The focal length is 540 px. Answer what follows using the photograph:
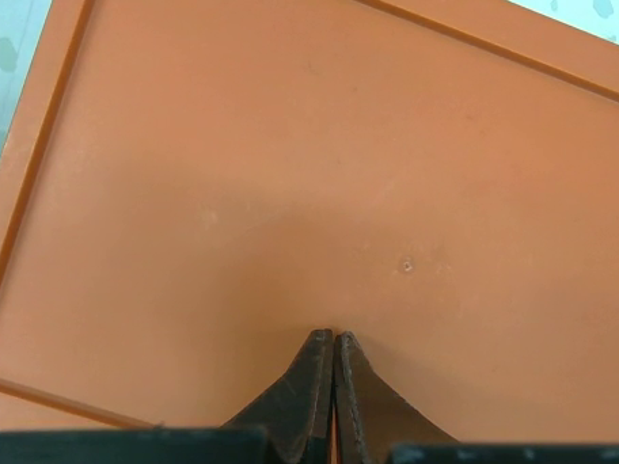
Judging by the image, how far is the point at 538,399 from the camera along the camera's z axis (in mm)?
151

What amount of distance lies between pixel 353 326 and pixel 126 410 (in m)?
0.067

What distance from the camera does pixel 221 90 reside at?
0.499ft

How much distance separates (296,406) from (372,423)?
0.015m

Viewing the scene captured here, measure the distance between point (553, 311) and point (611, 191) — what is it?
1.56 inches

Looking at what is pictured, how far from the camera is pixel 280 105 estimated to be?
0.153m

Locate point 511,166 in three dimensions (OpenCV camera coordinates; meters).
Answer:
(0.059, -0.019, 0.154)

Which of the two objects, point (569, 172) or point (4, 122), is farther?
point (4, 122)

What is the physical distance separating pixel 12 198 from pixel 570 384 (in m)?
0.166

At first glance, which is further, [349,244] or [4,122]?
[4,122]

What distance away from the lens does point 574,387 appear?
15.2cm

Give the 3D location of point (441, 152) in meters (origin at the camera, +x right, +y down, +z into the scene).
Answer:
(0.038, -0.023, 0.154)

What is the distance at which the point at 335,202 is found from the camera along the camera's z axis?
5.99 inches

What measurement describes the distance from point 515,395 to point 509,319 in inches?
0.89

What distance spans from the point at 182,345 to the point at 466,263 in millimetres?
84

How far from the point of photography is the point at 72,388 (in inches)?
5.75

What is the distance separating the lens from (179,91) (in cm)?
15.2

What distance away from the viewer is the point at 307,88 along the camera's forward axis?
15.3 centimetres

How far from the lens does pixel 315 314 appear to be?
0.493 feet

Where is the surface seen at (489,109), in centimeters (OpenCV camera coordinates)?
(5.2, -3.5, 15.5)

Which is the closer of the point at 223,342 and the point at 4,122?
the point at 223,342
